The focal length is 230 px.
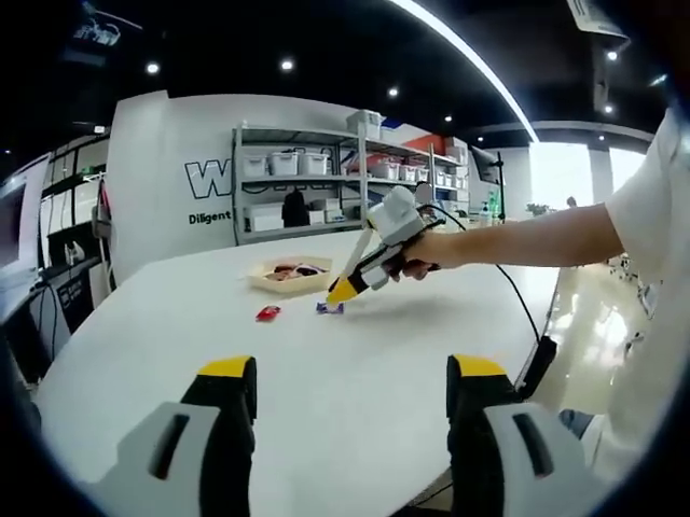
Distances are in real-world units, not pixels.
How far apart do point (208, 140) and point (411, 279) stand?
2.816 meters

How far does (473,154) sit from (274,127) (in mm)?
2015

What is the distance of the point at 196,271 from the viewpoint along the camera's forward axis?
635mm

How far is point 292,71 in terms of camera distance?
7.001 ft

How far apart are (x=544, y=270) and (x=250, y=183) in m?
2.837

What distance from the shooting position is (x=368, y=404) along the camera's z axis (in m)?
0.177

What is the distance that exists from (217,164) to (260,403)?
281.7 centimetres

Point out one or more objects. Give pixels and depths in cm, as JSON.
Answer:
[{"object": "red packet", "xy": [267, 312], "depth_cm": 34.8}, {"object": "small purple packet", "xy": [329, 308], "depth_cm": 38.2}]

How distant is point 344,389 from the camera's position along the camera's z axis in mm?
199

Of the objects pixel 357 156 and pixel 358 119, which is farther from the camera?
pixel 357 156

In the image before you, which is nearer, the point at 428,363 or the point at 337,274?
the point at 428,363

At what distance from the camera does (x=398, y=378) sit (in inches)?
8.25

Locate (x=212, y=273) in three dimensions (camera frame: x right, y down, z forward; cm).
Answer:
(-42.5, 4.4, 61.6)

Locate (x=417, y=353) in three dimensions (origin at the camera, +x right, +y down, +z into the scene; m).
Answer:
(0.082, 0.114, 0.249)

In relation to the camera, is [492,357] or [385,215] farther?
[385,215]

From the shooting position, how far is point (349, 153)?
3.110 m

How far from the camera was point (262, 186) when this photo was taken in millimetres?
2579

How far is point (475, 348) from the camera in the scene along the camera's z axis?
0.789 feet
